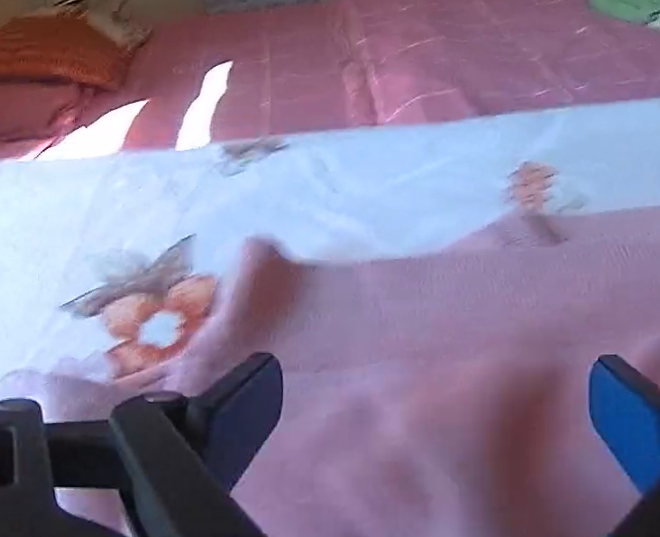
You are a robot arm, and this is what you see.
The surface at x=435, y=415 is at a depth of 0.200 meters.
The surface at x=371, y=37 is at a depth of 1.360 meters.
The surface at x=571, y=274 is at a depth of 0.248 meters.
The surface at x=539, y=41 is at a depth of 1.203 meters.
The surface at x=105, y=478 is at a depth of 0.101 meters.
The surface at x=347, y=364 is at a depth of 0.225 meters.
